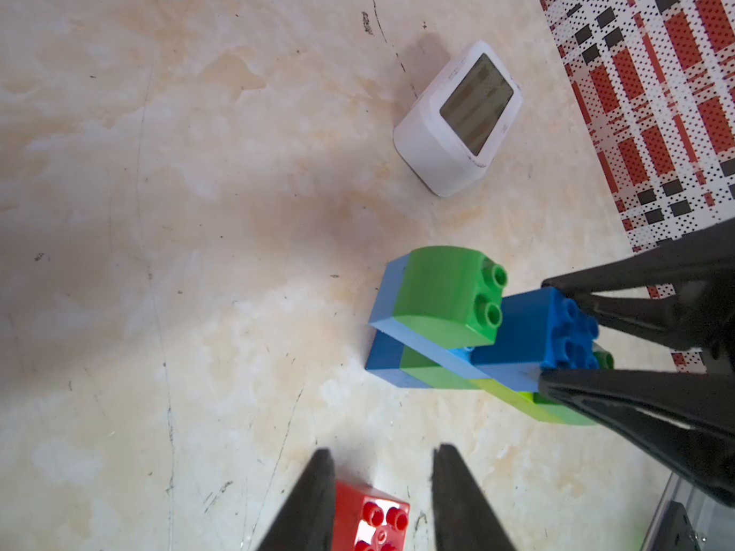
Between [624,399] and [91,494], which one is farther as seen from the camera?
[91,494]

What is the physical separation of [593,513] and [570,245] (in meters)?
0.26

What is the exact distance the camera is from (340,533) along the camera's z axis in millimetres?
194

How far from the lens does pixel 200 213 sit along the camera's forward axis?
0.21 meters

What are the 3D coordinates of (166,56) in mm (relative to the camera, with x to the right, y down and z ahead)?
(-120, -123, 217)

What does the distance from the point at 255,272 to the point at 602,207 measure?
490mm

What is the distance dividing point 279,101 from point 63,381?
0.19m

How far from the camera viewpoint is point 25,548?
0.498ft

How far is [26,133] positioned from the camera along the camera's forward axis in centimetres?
17.6

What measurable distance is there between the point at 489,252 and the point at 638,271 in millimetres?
201

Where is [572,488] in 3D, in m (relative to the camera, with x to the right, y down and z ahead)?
(0.195, 0.187, 0.340)

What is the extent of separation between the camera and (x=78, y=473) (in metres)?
0.16

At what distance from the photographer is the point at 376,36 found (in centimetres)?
31.8

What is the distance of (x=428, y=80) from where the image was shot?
34.5 cm

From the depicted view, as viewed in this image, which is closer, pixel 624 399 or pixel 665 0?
pixel 624 399

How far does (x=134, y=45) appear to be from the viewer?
208 millimetres

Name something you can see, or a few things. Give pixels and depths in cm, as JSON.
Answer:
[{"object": "red brick", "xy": [372, 534], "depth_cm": 18.8}]

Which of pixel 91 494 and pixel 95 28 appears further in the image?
pixel 95 28
